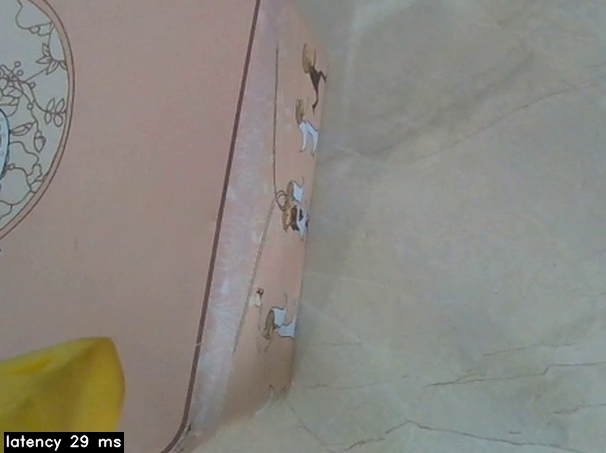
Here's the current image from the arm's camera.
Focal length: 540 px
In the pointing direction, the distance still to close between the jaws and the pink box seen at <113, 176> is 91 mm.
